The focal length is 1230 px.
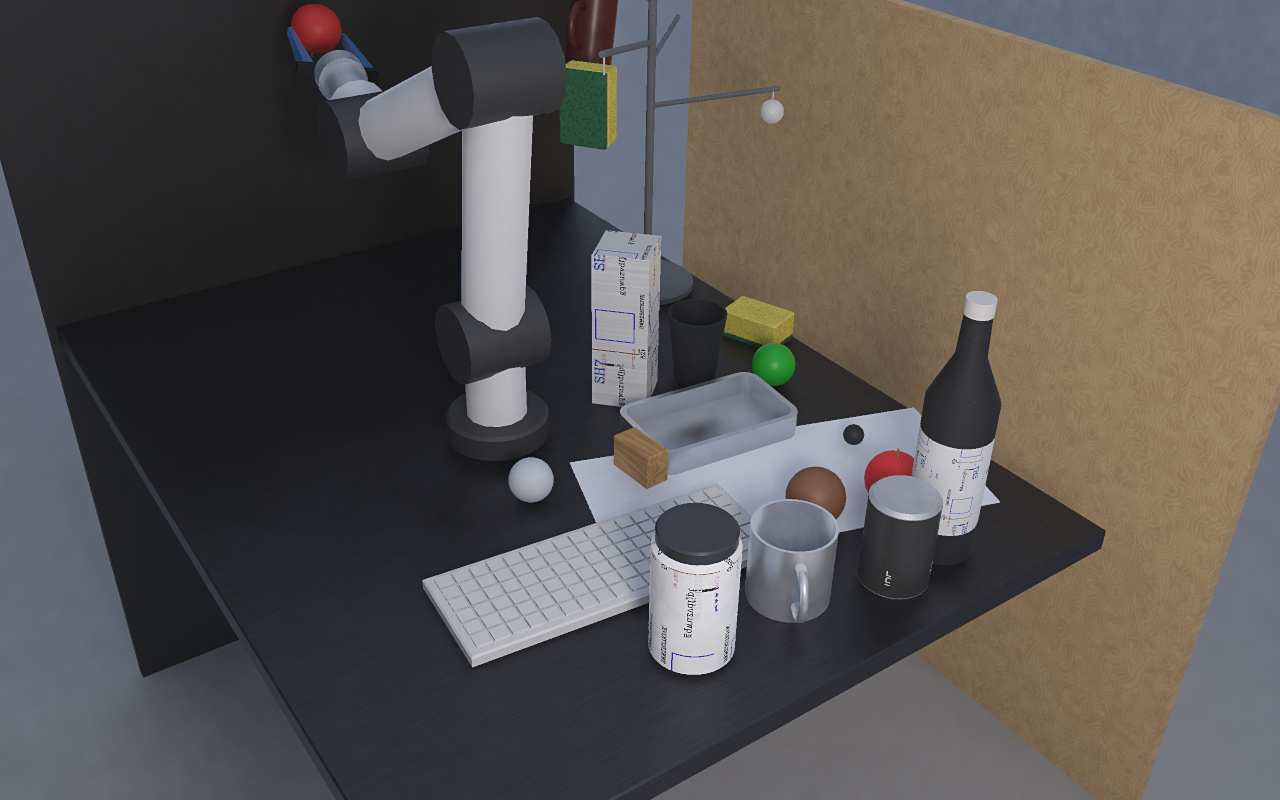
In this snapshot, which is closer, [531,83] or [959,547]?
[531,83]

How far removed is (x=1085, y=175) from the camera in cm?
157.5

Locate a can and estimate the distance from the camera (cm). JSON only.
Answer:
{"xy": [899, 536], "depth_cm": 121.8}

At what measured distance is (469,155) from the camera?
1263mm

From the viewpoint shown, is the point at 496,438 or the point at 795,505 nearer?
the point at 795,505

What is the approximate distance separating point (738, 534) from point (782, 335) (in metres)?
0.632

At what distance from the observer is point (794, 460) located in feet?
4.834

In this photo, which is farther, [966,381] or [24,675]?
[24,675]

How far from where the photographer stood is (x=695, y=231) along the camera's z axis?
2.330 m

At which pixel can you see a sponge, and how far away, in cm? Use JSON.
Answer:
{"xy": [758, 322], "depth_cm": 168.5}

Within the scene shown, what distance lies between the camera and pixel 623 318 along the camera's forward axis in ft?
4.922

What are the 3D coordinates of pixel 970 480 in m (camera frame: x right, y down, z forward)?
(0.338, 0.082, 1.256)

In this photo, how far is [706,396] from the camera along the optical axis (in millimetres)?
1567

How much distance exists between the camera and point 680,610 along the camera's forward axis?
1.122 m

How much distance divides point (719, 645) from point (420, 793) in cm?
30.1

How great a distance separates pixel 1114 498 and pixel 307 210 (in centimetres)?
124.5

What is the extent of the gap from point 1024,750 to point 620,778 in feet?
3.718

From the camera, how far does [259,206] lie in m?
1.819

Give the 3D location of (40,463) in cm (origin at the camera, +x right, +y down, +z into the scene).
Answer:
(-126.6, 13.4, 259.6)
